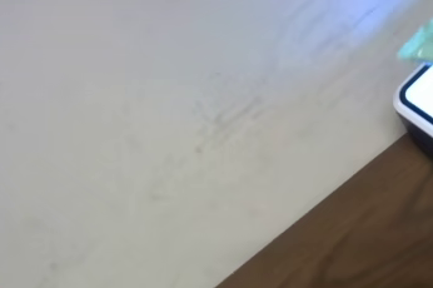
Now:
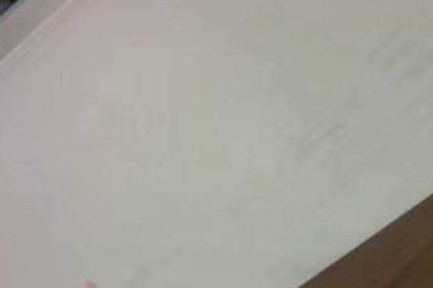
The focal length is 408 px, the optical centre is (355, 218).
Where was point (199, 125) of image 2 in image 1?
[101, 106]
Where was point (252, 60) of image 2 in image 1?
[153, 32]
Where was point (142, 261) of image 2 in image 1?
[51, 258]
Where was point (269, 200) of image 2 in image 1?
[190, 184]
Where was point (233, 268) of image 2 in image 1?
[158, 258]
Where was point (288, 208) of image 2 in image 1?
[212, 191]
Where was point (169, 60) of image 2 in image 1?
[55, 32]
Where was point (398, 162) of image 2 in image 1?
[324, 137]
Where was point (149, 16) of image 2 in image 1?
out of view
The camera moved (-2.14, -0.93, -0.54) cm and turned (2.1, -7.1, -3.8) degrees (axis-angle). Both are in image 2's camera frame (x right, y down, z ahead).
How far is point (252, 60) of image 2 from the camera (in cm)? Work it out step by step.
Same point in image 1: (153, 32)
Lens distortion: small
Corrected for the turn = (153, 32) rotated by (-2.1, 7.1, 3.8) degrees = (226, 48)
Parallax in x = 226 − 252 = -26 px
Pixels from centre = 226 − 355 = -129 px
Depth = (focal length × move right − pixels from centre × move ahead) ÷ parallax = (408 × (-2.14) − (-129) × (-0.54)) ÷ (-26) = (-873.12 − 69.66) ÷ (-26) = -942.78 ÷ (-26) = 36.3 cm
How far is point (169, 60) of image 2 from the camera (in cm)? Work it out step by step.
Same point in image 1: (55, 32)
Lens distortion: too large to triangulate
Estimated depth ≈ 33.7 cm
